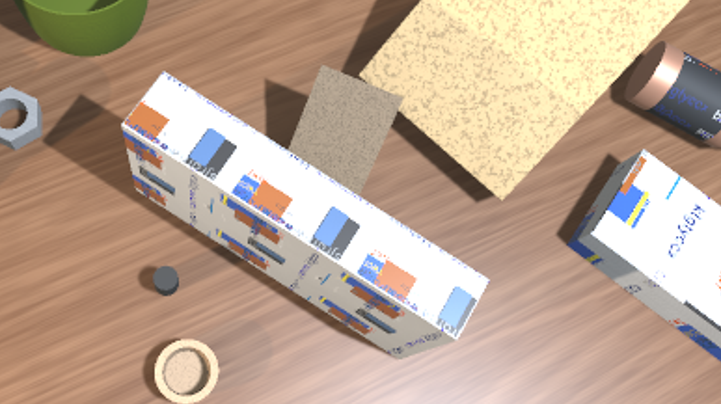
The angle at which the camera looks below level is 70 degrees.
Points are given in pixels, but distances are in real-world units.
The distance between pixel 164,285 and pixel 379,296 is 14.1 centimeters.
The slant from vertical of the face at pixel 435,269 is 90 degrees.
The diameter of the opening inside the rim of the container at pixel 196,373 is 2.8 centimeters.
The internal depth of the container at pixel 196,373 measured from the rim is 1.3 centimeters.
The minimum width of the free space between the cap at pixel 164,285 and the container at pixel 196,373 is 3.0 centimeters.
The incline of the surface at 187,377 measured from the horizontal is 0 degrees.
